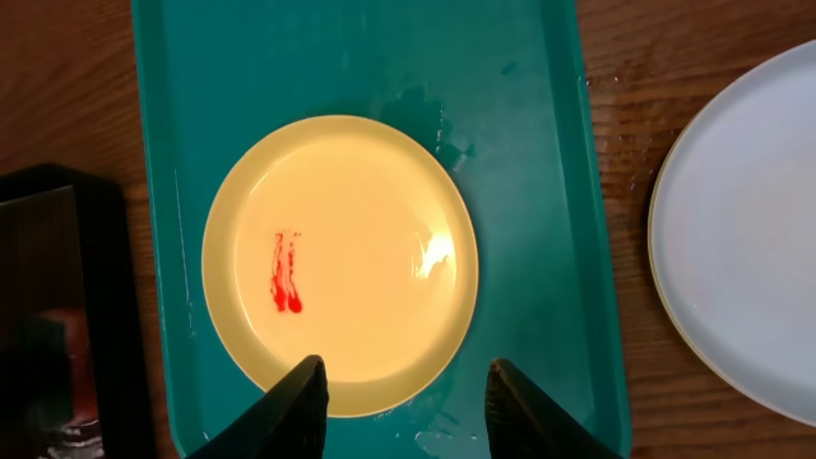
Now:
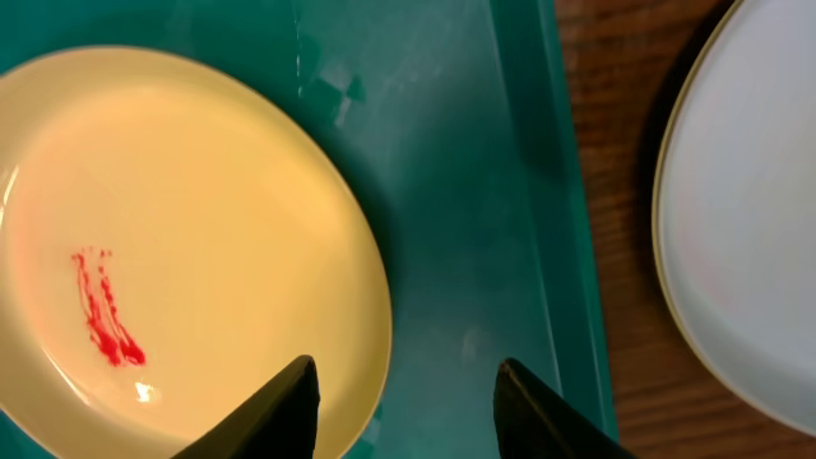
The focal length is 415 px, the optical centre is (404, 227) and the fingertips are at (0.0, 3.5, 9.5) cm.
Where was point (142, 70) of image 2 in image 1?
[352, 129]
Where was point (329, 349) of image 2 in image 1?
[425, 322]
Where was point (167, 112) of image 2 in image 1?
[358, 153]
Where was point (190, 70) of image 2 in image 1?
[383, 130]
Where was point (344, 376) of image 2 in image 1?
[431, 342]
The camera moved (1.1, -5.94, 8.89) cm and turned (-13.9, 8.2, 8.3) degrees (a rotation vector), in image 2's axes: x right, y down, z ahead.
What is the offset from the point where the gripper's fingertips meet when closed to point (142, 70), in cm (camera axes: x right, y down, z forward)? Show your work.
Match in image 1: (352, 129)
Lens distortion: small
With the camera's turn undone = (352, 129) rotated by (13.9, -8.2, -8.3) degrees = (259, 23)
Parallax in x = 259 - 142 = 117 px
Pixels from centre = 259 - 404 = -145 px
Depth = (focal length · move right - pixels from centre · move ahead) / parallax = (415 · 1.1 - (-145) · 8.89) / 117 = (456.5 - (-1289.05)) / 117 = 1745.55 / 117 = 14.9 cm
Right of the camera ≈ -9.5 cm
Down from the camera ≈ -5.8 cm
Offset = (right, down, depth) - fingertips = (-9.5, -5.8, 14.9) - (0.0, 3.5, 9.5) = (-9.5, -9.3, 5.4) cm
Between the fingers? no
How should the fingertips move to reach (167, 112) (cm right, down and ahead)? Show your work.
Match in image 1: (358, 153)
Lens distortion: small
With the camera's turn undone = (358, 153) rotated by (13.9, -8.2, -8.3) degrees = (271, 51)
Parallax in x = 271 - 167 = 104 px
Pixels from centre = 271 - 404 = -133 px
Depth = (focal length · move right - pixels from centre · move ahead) / parallax = (415 · 1.1 - (-133) · 8.89) / 104 = (456.5 - (-1182.37)) / 104 = 1638.87 / 104 = 15.8 cm
Right of the camera = (x - centre x) · depth / focal length = (167 - 404) · 15.8 / 415 = -9.0 cm
Down from the camera = (y - centre y) · depth / focal length = (112 - 227) · 15.8 / 415 = -4.4 cm
Offset = (right, down, depth) - fingertips = (-9.0, -4.4, 15.8) - (0.0, 3.5, 9.5) = (-9.0, -7.9, 6.3) cm
Between the fingers? no
